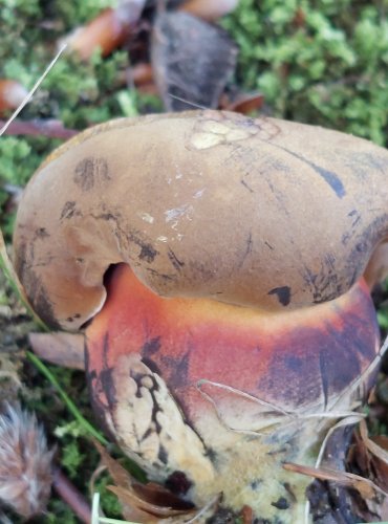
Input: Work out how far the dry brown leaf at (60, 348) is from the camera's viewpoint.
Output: 240 millimeters
